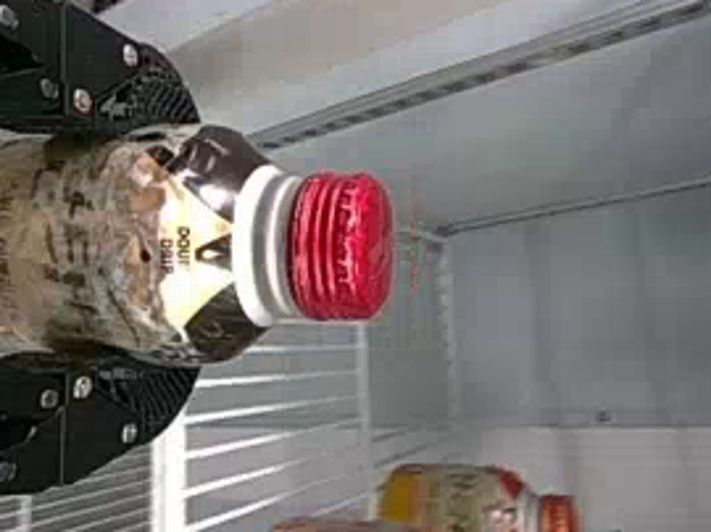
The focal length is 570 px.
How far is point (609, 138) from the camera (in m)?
0.348
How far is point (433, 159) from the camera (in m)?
0.362
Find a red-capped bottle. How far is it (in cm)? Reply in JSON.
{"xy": [140, 243], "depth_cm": 12.4}
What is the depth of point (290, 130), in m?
0.303
